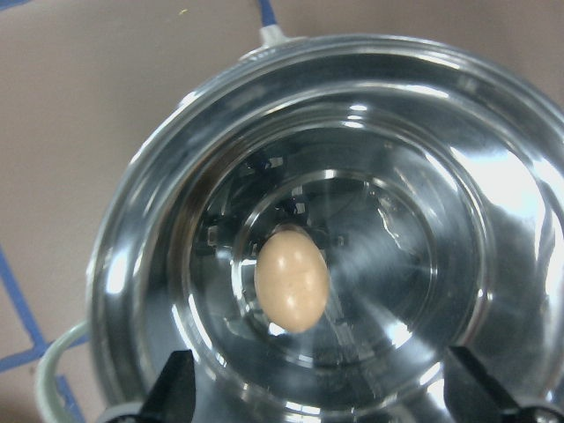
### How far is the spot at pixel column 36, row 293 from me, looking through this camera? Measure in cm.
30.1 cm

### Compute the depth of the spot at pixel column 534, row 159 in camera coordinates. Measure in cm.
18.9 cm

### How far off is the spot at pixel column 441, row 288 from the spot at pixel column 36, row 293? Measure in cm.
28.8 cm

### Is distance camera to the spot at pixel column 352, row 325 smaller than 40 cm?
yes

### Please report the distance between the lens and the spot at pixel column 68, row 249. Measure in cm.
29.8 cm

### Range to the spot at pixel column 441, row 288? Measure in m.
0.268 m

